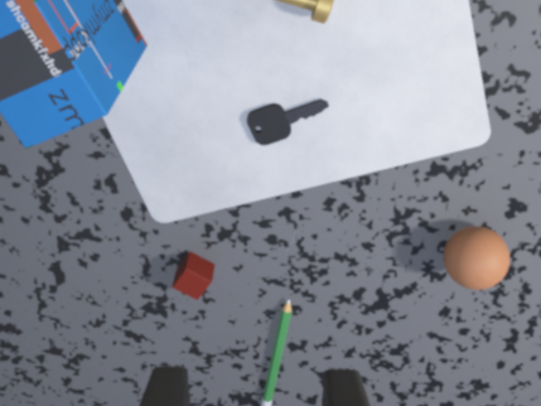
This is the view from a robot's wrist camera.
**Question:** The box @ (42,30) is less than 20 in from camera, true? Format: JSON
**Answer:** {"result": true}

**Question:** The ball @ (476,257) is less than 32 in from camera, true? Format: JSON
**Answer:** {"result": true}

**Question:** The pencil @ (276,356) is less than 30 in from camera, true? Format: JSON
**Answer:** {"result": true}

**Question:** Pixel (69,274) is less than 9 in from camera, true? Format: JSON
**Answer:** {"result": false}

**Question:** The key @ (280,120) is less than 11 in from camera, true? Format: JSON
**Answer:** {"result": false}

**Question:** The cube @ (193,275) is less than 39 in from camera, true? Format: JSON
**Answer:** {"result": true}

